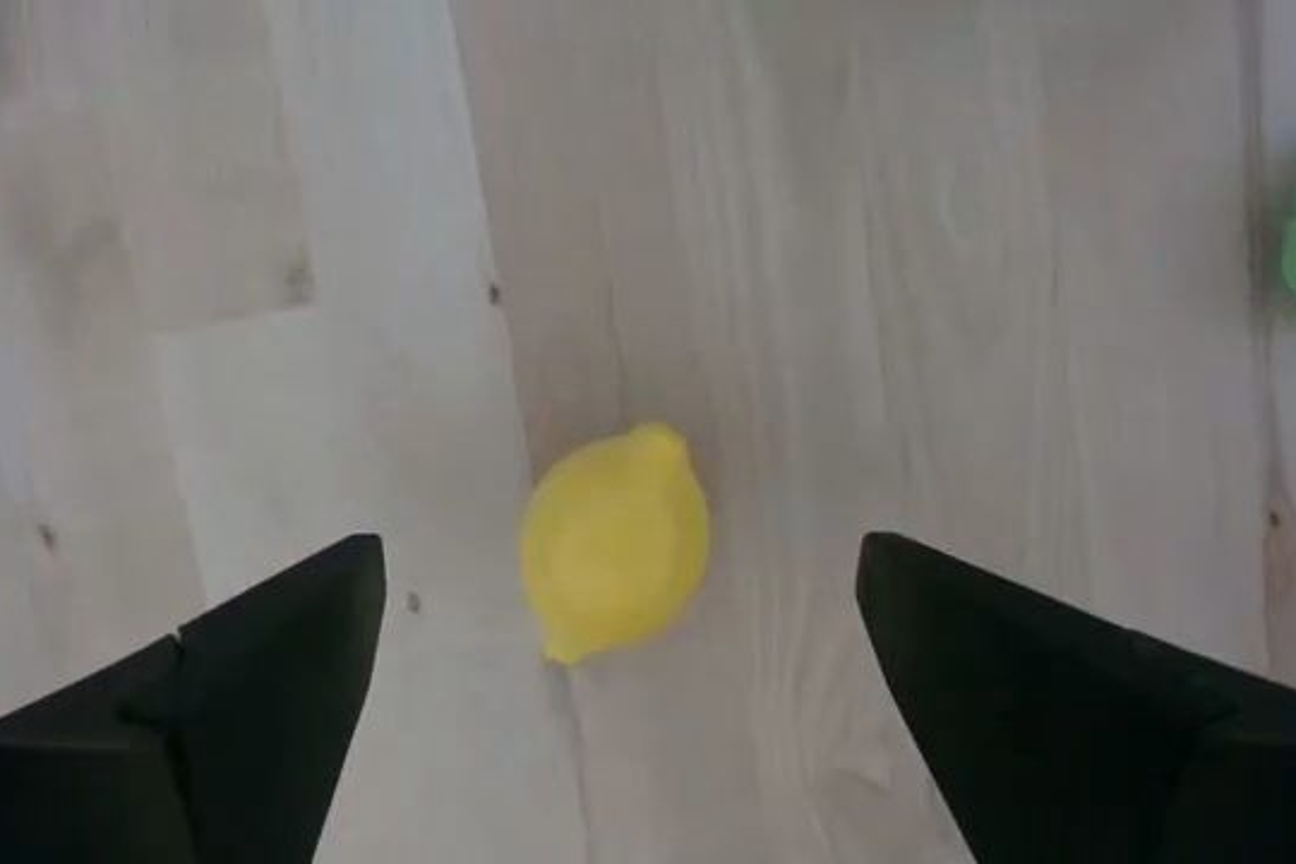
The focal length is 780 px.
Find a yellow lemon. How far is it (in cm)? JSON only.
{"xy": [613, 524], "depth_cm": 16.5}
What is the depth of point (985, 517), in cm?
19.9
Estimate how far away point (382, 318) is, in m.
0.20
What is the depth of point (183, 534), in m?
0.20
